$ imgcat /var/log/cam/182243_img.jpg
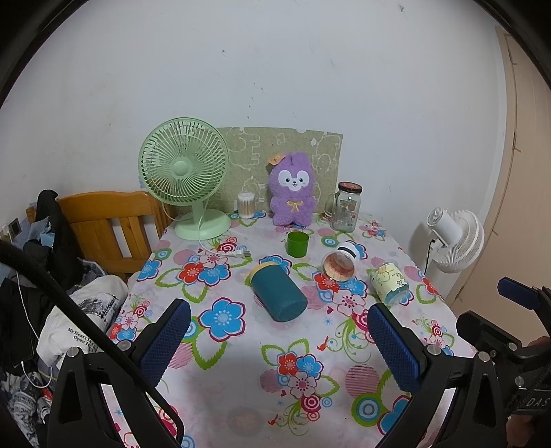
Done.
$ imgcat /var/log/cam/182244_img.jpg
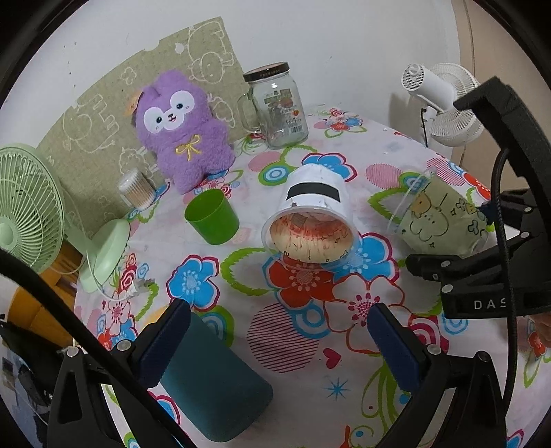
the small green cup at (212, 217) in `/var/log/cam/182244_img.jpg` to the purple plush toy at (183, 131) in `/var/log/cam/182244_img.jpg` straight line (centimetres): 18
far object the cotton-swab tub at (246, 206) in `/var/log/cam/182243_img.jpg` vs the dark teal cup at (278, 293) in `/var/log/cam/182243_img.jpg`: cotton-swab tub
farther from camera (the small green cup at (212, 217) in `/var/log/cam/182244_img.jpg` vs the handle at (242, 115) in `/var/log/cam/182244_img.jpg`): handle
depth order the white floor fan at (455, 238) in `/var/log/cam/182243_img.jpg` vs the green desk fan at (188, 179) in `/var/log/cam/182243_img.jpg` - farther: white floor fan
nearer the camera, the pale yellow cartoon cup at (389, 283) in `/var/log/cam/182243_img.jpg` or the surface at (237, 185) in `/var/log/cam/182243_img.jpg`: pale yellow cartoon cup at (389, 283) in `/var/log/cam/182243_img.jpg`
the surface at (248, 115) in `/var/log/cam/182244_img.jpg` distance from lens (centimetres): 39
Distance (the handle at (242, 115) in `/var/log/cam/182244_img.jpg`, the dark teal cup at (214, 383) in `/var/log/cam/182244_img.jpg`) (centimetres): 44
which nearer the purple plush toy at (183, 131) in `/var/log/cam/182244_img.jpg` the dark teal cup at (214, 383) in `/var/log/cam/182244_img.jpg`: dark teal cup
